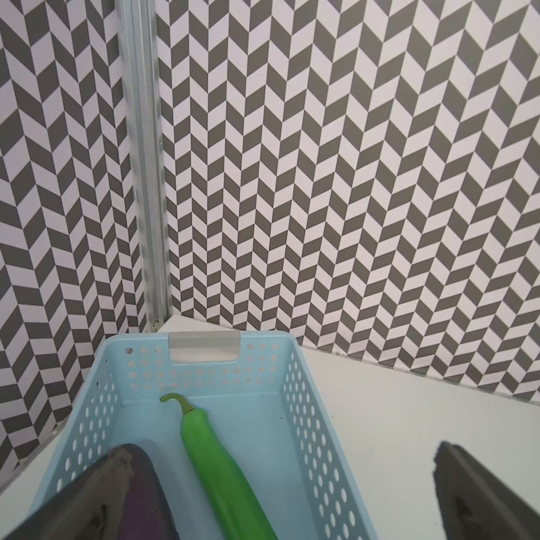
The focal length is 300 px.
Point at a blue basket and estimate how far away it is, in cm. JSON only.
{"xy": [218, 374], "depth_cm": 37.0}
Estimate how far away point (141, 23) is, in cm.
35.2
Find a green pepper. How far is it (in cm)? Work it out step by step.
Location: (218, 457)
Endpoints: (198, 478), (234, 460)
Span in pixels = √((234 − 198)² + (478 − 460)²) = 40 px
Actual span ≈ 3.6 cm
Distance = focal length × actual span / span in pixels = 300 × 3.6 / 40 = 27.0 cm
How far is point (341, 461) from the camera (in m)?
0.23
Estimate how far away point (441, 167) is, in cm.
34.5
